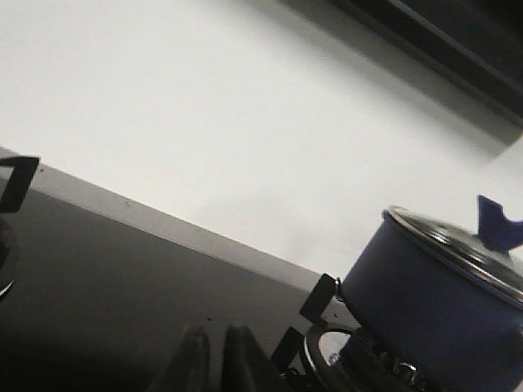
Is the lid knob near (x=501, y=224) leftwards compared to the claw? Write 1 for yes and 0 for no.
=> 0
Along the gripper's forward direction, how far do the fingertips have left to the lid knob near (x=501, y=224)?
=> Approximately 0.257 meters.
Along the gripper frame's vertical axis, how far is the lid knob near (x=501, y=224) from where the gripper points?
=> Down 0.065 meters.
